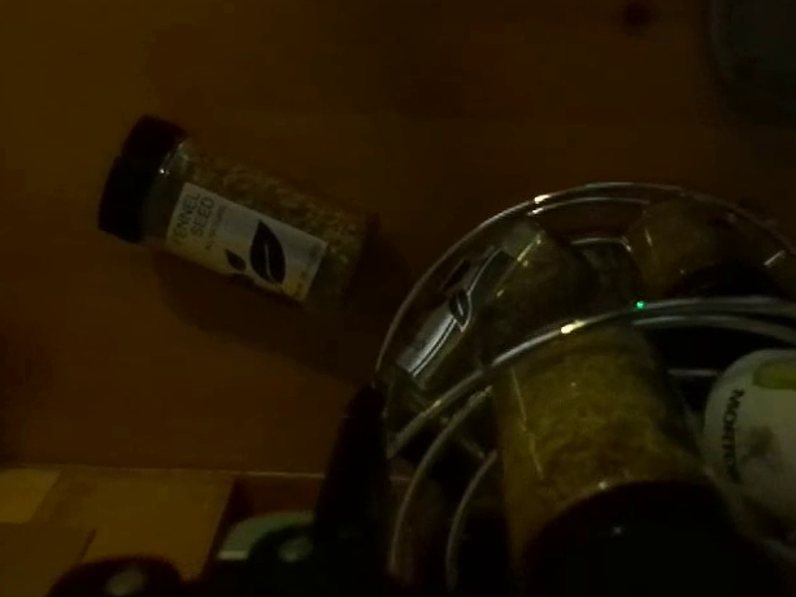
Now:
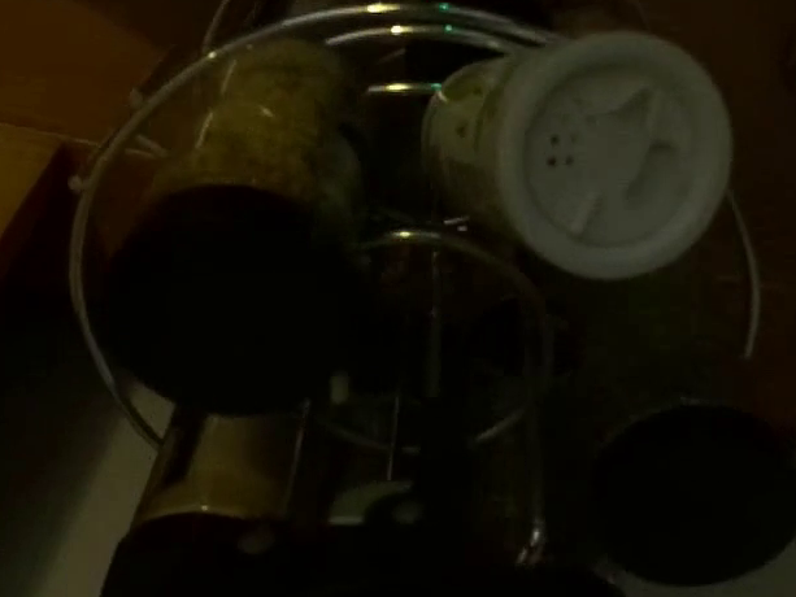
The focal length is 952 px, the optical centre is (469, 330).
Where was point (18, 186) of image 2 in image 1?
[204, 531]
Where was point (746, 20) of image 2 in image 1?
out of view
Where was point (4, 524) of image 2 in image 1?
out of view
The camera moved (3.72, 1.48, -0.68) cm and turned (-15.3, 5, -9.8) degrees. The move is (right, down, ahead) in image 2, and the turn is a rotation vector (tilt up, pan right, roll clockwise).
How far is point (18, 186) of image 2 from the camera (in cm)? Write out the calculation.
Same point in image 1: (204, 531)
Lens distortion: small
Corrected for the turn = (204, 531) rotated by (15.3, -5, 9.8) degrees = (107, 221)
Disparity in x = 107 − 18 = 89 px
Pixels from centre = 107 − 469 = -362 px
Depth = (focal length × move right − pixels from centre × move ahead) ÷ disparity = (952 × 3.72 − (-362) × (-0.68)) ÷ 89 = (3541.44 − 246.16) ÷ 89 = 3295.28 ÷ 89 = 37.0 cm
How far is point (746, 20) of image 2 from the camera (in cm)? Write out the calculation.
Same point in image 1: out of view, so can't triangulate
Estimated depth ≈ 38.0 cm
